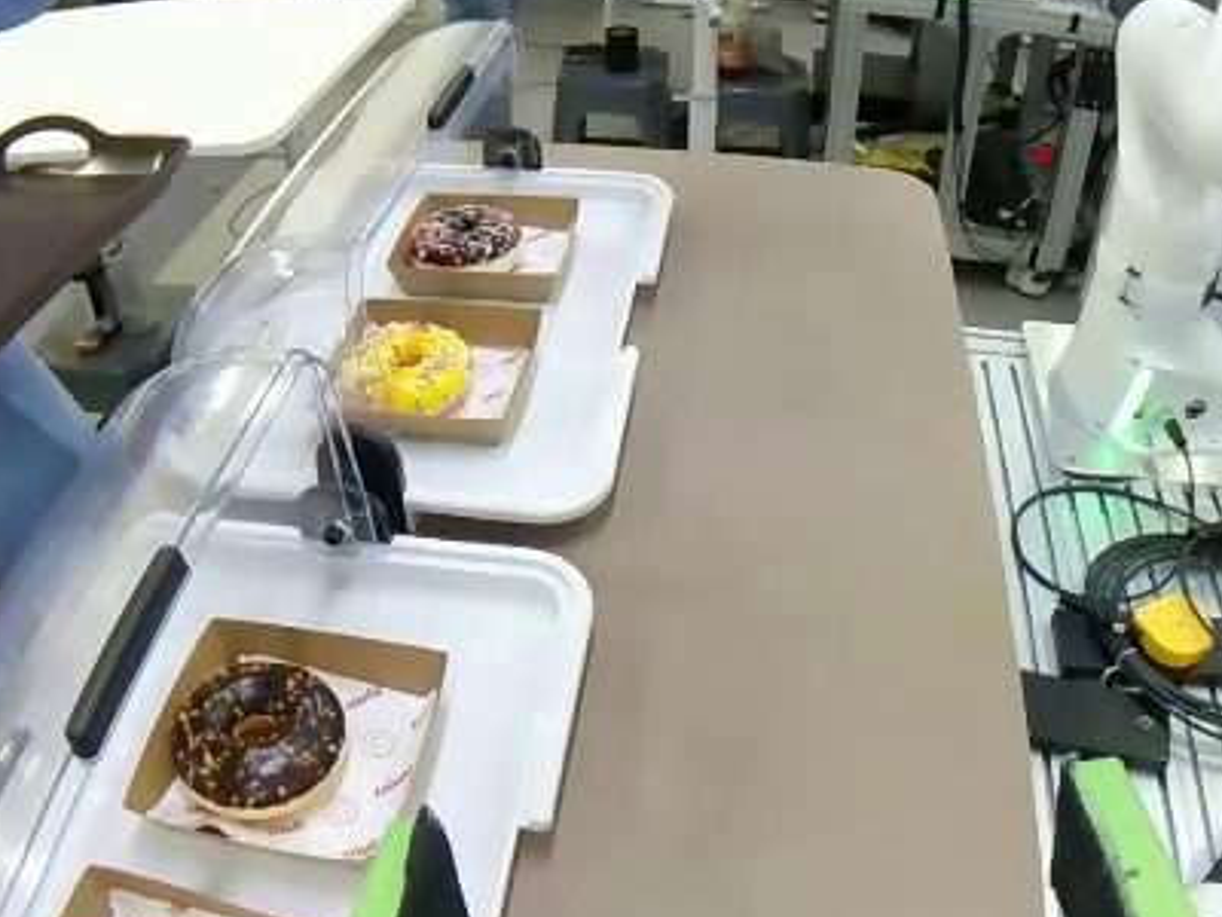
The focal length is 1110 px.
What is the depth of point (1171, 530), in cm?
91.7
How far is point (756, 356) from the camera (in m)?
0.836
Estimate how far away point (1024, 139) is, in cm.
246.9
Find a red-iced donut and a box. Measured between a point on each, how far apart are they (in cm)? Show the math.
Red-iced donut: at (459, 236), depth ≈ 88.4 cm
Box: at (554, 215), depth ≈ 95.7 cm
Offset across the image ≈ 7.9 cm
Depth offset = 95.7 - 88.4 = 7.3 cm
Distance = √(offset across the image² + depth offset²) = √(7.9² + 7.3²) = 10.8 cm
